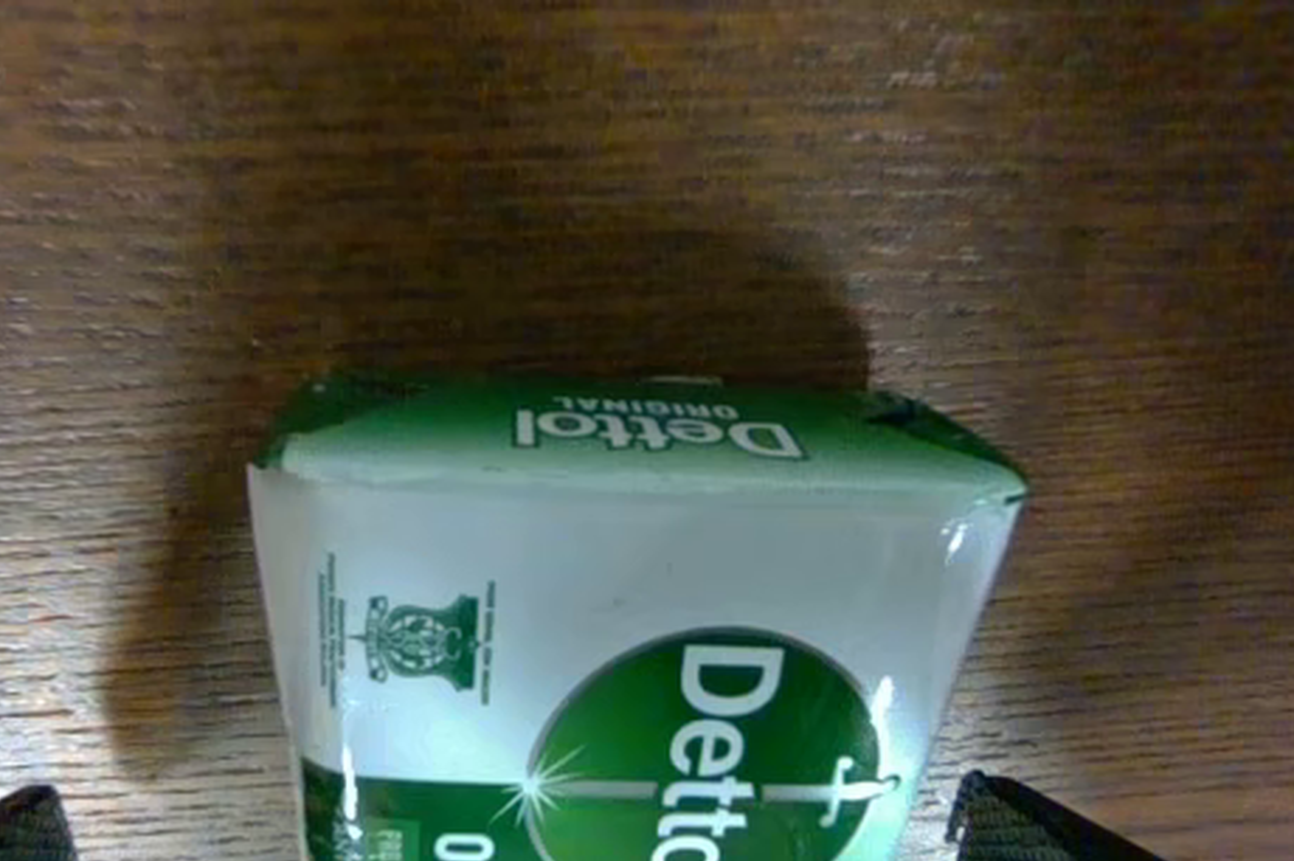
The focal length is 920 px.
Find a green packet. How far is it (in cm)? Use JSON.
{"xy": [625, 589], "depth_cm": 6.4}
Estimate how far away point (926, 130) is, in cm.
7.7
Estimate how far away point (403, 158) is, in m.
0.077
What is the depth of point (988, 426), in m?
0.088
